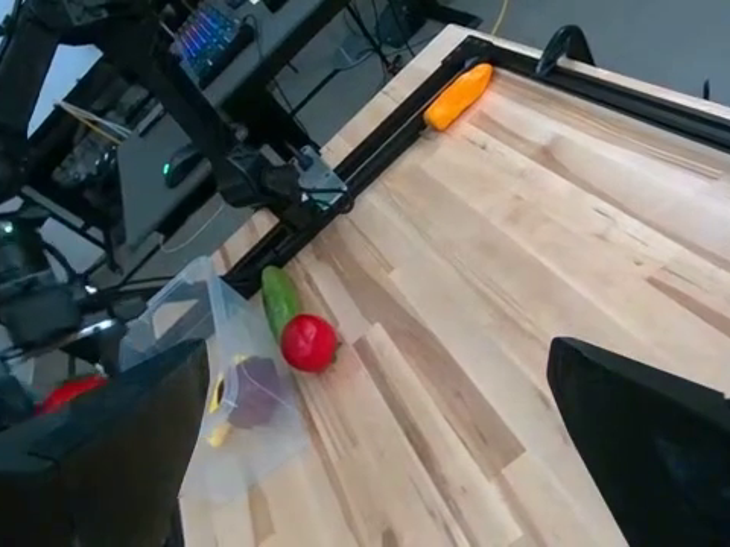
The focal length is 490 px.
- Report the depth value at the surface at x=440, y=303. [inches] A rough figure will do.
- 22 inches
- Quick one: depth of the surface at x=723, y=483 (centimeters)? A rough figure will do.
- 7 centimeters
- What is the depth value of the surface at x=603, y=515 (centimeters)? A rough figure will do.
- 38 centimeters
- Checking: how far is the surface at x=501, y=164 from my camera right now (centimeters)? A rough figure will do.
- 63 centimeters
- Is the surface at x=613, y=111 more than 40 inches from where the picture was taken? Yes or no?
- No
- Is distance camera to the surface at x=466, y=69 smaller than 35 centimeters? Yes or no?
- No
